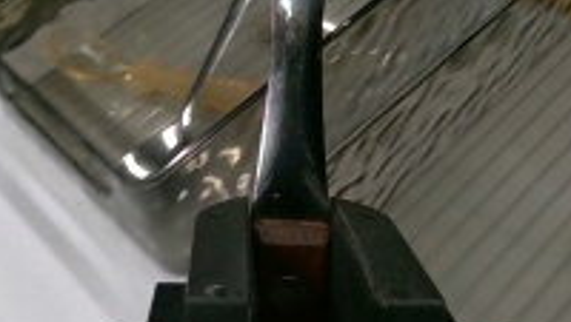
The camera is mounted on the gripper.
depth separation pixel column 412, row 286 to pixel column 41, row 41: 24.4 centimeters
larger camera distance pixel column 435, row 44 or pixel column 361, row 266: pixel column 435, row 44
estimated depth of pixel column 466, row 9: 31.8 centimeters
camera-to-pixel column 381, row 101 distance: 30.8 centimeters
